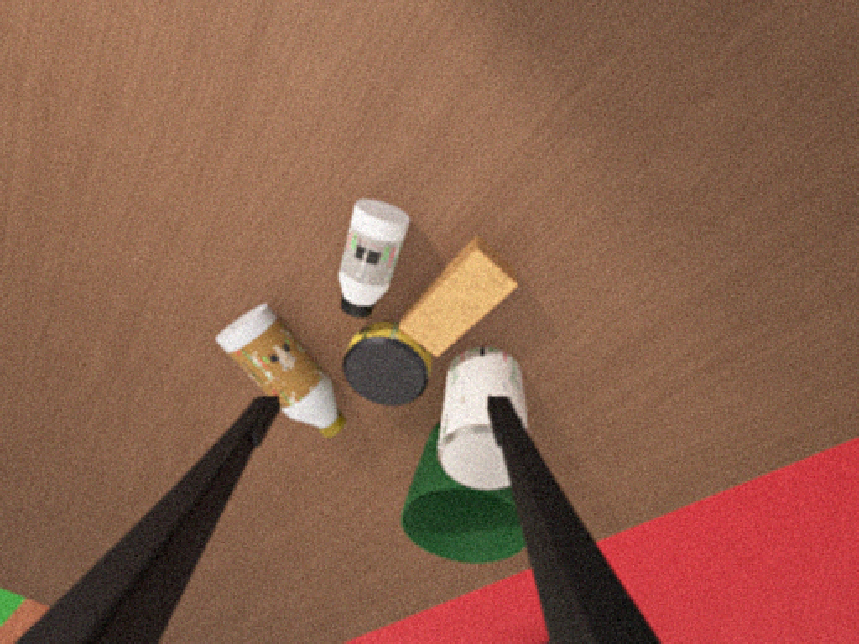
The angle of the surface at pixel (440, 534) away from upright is 7°.
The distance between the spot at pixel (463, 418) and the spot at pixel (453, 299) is 95 mm.
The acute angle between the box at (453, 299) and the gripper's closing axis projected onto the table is 51°.
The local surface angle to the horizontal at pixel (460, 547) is 84°.
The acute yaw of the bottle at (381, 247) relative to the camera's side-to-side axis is 71°.
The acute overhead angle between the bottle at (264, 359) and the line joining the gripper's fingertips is 59°.
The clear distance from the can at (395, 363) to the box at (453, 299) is 10 mm.
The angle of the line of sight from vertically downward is 32°.
